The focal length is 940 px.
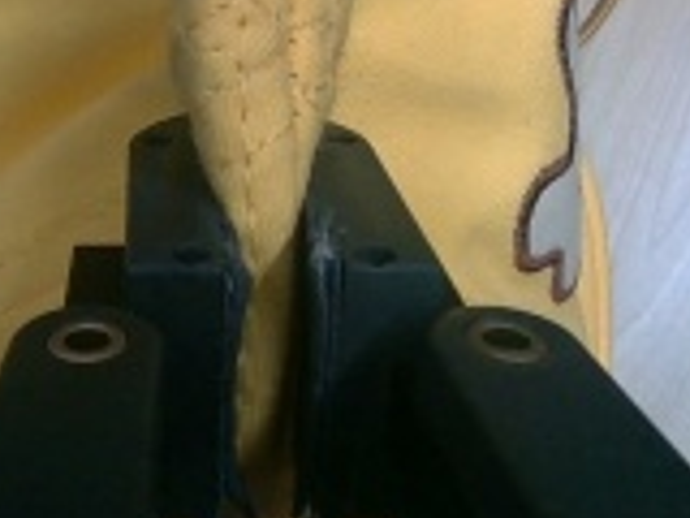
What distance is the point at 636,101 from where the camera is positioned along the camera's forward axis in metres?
0.410

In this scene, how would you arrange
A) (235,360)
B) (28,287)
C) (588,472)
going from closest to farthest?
(588,472), (235,360), (28,287)

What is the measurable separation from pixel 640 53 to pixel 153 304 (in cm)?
37.2

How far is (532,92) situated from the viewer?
6.06 inches

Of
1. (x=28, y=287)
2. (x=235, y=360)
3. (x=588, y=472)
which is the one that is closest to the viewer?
(x=588, y=472)

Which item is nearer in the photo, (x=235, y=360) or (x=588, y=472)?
(x=588, y=472)

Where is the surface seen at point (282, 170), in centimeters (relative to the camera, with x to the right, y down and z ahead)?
(-0.6, -0.9, 9.0)

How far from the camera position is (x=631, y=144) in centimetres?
40.7

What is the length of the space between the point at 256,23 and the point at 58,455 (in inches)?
1.78

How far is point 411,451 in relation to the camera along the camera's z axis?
0.079m

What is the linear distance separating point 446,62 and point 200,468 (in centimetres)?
8.7

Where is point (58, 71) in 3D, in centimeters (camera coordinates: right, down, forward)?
(-4.6, -3.0, 14.4)

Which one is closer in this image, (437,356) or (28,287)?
(437,356)

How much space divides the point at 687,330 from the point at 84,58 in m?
0.309

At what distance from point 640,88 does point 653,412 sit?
0.130 metres

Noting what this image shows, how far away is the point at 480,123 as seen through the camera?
0.499 feet

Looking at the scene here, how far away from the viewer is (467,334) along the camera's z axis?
7.8 cm

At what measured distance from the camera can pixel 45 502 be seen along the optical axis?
56mm

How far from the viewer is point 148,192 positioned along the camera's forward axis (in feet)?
0.302

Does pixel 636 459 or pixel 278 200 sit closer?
pixel 636 459

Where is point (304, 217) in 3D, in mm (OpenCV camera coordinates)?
(-4, -4, 92)

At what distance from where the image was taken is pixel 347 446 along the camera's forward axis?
0.281 ft

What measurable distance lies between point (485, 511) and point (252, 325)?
32 millimetres
